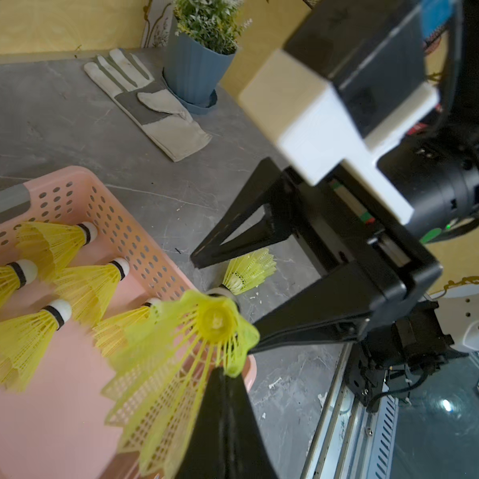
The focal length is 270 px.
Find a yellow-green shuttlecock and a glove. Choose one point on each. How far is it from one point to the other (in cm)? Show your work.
Yellow-green shuttlecock: at (49, 243), depth ≈ 27.5 cm
Glove: at (139, 94), depth ≈ 52.4 cm
Offset across the image ≈ 26.5 cm
Depth offset = 52.4 − 27.5 = 24.9 cm
Total distance = √(offset across the image² + depth offset²) = √(26.5² + 24.9²) = 36.4 cm
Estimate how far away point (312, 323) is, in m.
0.127
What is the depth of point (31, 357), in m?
0.236
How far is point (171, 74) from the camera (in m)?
0.553
